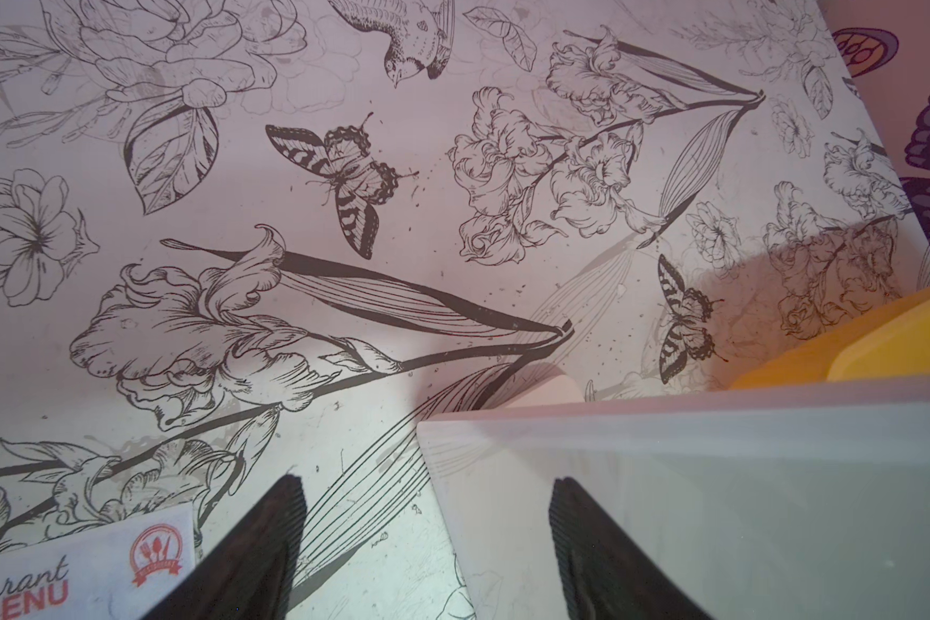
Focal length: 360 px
**Question:** Work out how much the end effector should move sideways and vertically to point at the photo menu at <48, 584>. Reply in plain English.
**Answer:** 16.3 cm left and 8.4 cm down, roughly.

**Question:** How far away from the viewer does the photo menu at <48, 584> sit? Reply in plain English.
**Answer:** Maybe 15.2 cm.

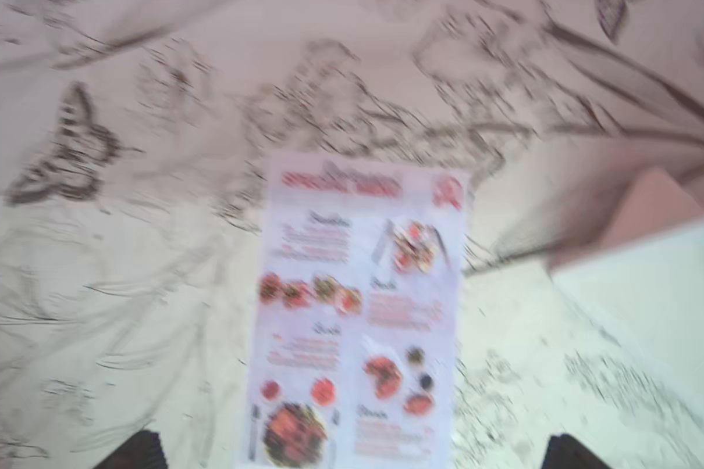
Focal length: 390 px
**Question:** How far away from the viewer does the red-headed Special Menu sheet at <355, 326> sit? Reply in plain English.
**Answer:** Maybe 26.1 cm.

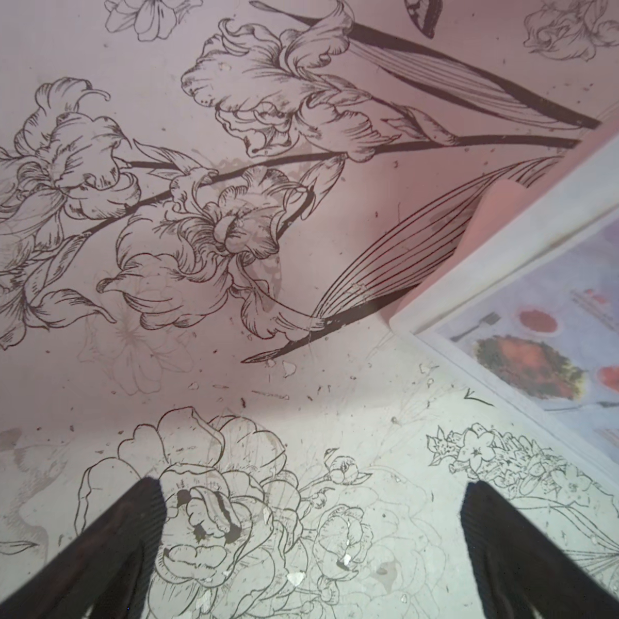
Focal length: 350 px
**Question:** How far away from the viewer does the holder at <506, 225> sit? Reply in plain English.
**Answer:** Maybe 9.9 cm.

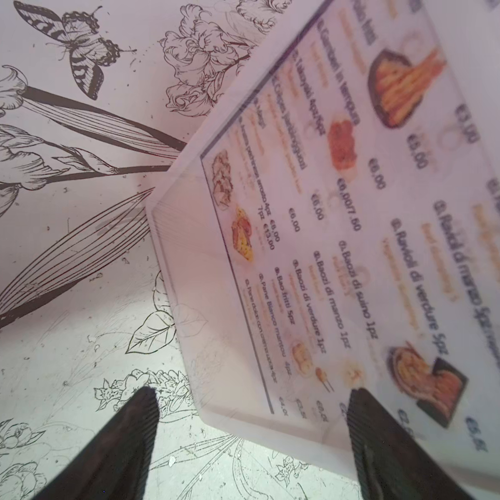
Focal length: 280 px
**Question:** How far away from the viewer does the Dim Sum menu at <388, 217> sit? Reply in plain English.
**Answer:** Maybe 8.5 cm.

